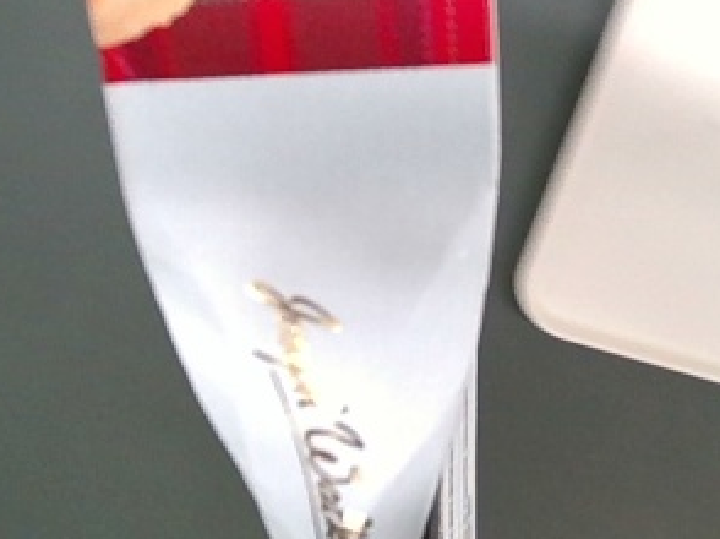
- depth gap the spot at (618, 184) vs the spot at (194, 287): 38 centimeters.
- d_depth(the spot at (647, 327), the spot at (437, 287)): 41 centimeters.
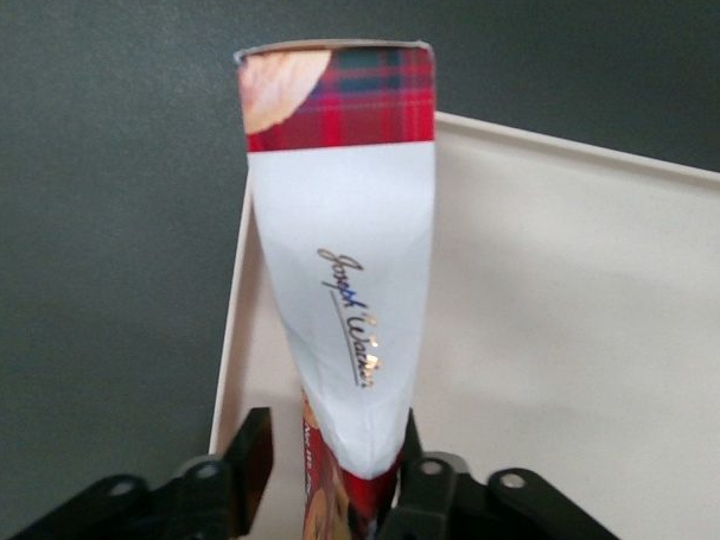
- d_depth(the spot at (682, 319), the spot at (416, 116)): 11 centimeters.
